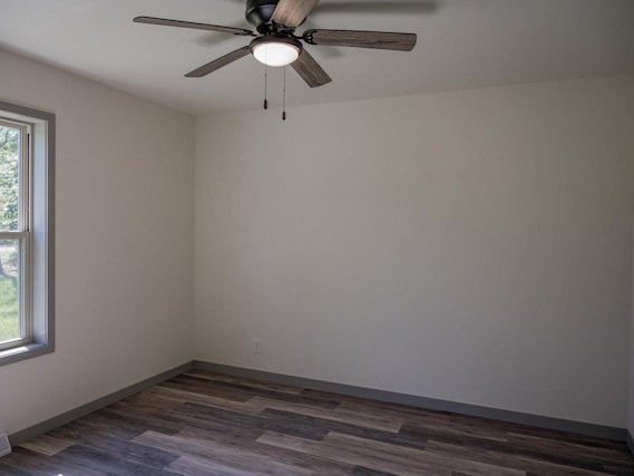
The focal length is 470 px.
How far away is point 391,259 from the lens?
3.89m

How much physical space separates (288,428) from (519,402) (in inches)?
68.1

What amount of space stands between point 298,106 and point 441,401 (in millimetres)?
2762

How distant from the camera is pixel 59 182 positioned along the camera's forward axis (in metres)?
3.25

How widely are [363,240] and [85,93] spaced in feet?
7.99

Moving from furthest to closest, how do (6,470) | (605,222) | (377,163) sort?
(377,163), (605,222), (6,470)

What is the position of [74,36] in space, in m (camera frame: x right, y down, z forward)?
(-1.38, -1.15, 2.63)

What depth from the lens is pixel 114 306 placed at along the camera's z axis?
374cm

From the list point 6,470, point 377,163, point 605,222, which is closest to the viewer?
point 6,470

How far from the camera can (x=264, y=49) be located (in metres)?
2.14

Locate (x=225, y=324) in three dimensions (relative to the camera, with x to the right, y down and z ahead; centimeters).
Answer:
(-89, 85, 455)

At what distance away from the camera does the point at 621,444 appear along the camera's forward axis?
3.23 metres

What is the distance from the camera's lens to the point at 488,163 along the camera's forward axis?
3.60 m

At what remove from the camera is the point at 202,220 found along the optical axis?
15.2ft

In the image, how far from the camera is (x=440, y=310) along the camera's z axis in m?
3.74

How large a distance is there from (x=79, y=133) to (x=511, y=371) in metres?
3.65

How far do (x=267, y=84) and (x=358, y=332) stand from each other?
2.15m

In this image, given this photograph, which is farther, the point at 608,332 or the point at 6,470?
the point at 608,332

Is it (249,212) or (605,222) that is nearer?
(605,222)

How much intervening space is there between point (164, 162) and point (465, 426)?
130 inches

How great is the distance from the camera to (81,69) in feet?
10.5

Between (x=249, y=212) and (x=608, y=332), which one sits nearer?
(x=608, y=332)

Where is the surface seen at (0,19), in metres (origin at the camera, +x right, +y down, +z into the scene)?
(-1.66, -1.14, 2.42)
